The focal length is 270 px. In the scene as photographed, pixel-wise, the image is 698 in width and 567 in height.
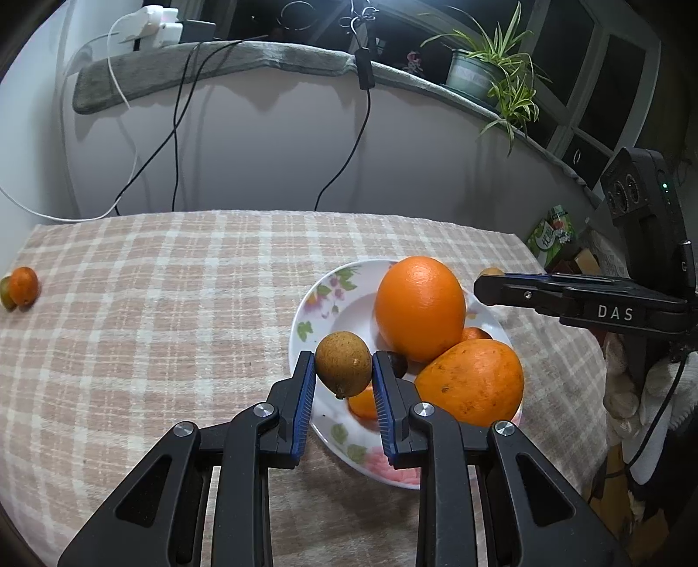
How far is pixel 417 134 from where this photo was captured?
0.400m

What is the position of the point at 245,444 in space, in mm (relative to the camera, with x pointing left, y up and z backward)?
(27, -42, -62)

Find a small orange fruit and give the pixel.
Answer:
(23, 286)

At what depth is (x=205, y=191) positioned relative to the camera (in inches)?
14.95

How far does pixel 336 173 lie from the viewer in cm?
42.9

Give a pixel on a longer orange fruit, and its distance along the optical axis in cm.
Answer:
[471, 382], 11.4 cm

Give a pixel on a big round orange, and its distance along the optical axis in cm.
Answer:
(419, 314), 15.9 cm

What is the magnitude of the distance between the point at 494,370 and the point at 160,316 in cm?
22.0

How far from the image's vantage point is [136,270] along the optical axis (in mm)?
184

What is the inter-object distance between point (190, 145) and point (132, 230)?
0.186 metres

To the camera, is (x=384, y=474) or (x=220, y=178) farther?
(x=220, y=178)

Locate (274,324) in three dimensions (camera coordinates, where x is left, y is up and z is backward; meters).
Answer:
(0.052, -0.025, -0.193)

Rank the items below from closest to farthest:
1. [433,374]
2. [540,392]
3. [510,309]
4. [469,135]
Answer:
[433,374]
[540,392]
[510,309]
[469,135]

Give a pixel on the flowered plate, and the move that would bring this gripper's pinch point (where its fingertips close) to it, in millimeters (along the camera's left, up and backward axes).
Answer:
(321,301), offset (15, 27, -51)

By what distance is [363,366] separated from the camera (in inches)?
4.33

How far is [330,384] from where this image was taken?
0.111 metres

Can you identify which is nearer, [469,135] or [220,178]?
[220,178]

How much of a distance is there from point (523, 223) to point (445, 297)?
0.732m

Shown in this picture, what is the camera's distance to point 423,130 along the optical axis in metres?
0.395

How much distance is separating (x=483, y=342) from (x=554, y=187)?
0.778 m

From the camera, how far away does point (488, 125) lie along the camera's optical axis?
1.101 feet
